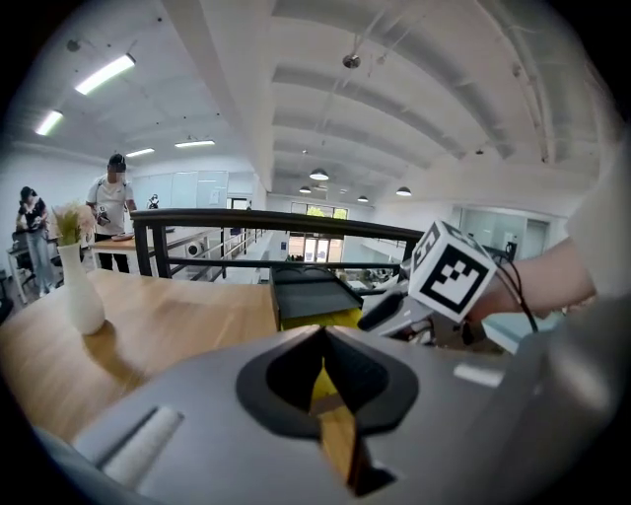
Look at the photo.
point x=214, y=156 z distance from camera: 3.8 m
point x=346, y=215 distance from viewpoint: 7.5 m
point x=415, y=243 → point x=454, y=205 length: 5.4 m
point x=415, y=243 camera range: 0.9 m
point x=231, y=185 z distance from camera: 5.7 m
lens-to-point x=423, y=186 distance: 4.9 m
measured depth of point x=195, y=197: 4.0 m
